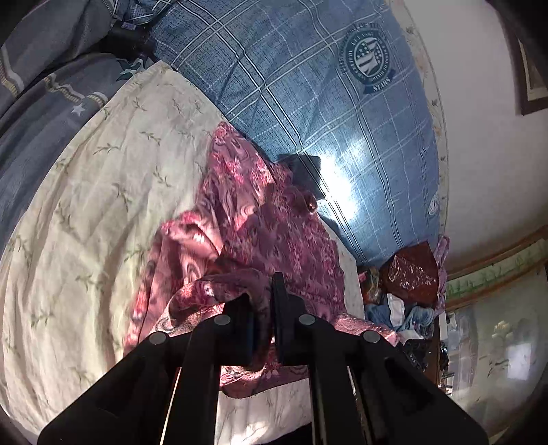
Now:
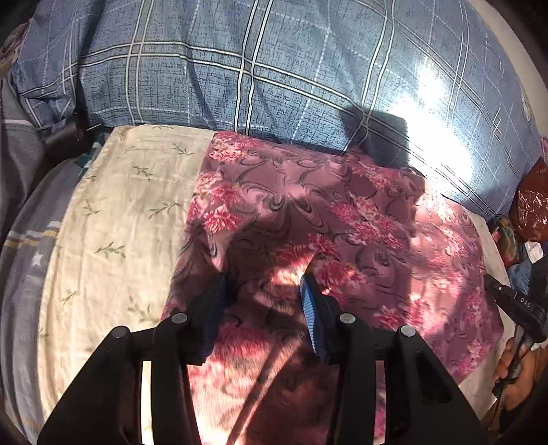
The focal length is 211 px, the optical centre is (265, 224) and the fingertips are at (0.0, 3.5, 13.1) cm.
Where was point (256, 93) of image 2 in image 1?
[255, 103]
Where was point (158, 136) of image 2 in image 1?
[187, 88]
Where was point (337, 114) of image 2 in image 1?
[287, 139]
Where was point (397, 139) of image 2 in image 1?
[312, 172]
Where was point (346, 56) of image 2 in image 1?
[314, 114]
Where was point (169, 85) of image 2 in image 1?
[214, 64]
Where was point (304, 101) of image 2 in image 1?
[275, 123]
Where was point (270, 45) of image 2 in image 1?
[281, 83]
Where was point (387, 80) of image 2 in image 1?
[328, 137]
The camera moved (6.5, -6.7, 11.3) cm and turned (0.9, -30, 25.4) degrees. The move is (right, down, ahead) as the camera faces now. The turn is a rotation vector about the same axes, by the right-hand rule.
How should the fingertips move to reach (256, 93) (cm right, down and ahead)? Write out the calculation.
Same point in image 1: (255, 103)
Lens distortion: too large to triangulate
Depth ≈ 20.0 cm
Right of the camera ≈ -1.0 cm
Down from the camera ≈ -14.4 cm
Offset = (right, down, depth) - fingertips = (-1.0, -14.4, 20.0) - (0.0, 3.5, 13.1) = (-1.0, -17.9, 6.9) cm
Between the fingers? no
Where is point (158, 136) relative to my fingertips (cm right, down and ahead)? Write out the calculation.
Same point in image 1: (187, 88)
Lens distortion: too large to triangulate
Depth ≈ 18.4 cm
Right of the camera ≈ -11.1 cm
Down from the camera ≈ -9.1 cm
Offset = (right, down, depth) - fingertips = (-11.1, -9.1, 18.4) - (0.0, 3.5, 13.1) = (-11.1, -12.6, 5.3) cm
Between the fingers? no
